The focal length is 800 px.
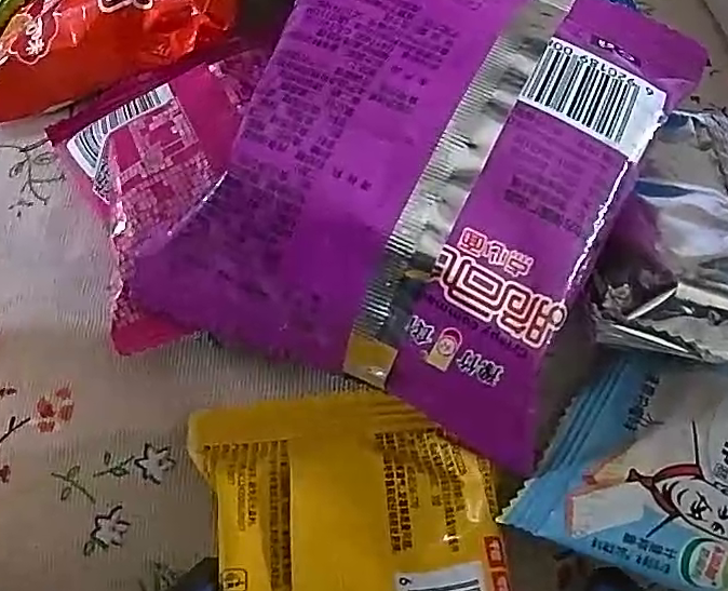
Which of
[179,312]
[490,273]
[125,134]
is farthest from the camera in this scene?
[125,134]

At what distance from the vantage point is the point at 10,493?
0.170 metres

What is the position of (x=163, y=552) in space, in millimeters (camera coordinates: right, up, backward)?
(-43, -54, -161)

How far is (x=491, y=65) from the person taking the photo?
0.501 feet

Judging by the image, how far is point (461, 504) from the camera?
14.8 centimetres

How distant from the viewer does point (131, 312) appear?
0.177 m

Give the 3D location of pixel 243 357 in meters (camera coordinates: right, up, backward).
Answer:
(-0.028, -0.014, -0.184)

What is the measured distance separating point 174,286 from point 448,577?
0.081m

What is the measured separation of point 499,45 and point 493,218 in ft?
0.119

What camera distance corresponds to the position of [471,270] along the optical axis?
147 mm

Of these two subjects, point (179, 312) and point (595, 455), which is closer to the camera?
point (595, 455)

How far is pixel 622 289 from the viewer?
148 millimetres

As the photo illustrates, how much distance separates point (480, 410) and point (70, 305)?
0.109m

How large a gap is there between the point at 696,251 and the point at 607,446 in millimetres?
43

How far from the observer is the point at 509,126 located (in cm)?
15.1

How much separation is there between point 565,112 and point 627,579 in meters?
0.088

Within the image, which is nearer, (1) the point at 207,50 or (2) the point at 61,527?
(2) the point at 61,527

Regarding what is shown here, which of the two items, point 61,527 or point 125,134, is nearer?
point 61,527

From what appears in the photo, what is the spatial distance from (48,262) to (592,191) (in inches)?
5.47

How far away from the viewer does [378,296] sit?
151mm

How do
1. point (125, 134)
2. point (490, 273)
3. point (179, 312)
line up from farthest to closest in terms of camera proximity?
point (125, 134)
point (179, 312)
point (490, 273)

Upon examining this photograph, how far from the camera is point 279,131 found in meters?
0.153

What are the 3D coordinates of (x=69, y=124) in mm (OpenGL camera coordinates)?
(-83, 50, -214)
